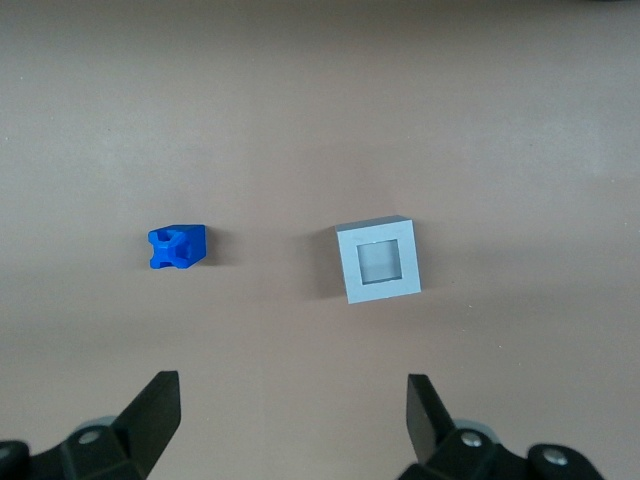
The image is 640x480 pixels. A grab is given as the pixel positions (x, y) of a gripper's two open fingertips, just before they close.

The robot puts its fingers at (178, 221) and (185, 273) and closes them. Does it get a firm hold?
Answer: Yes

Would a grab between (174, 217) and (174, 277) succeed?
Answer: Yes

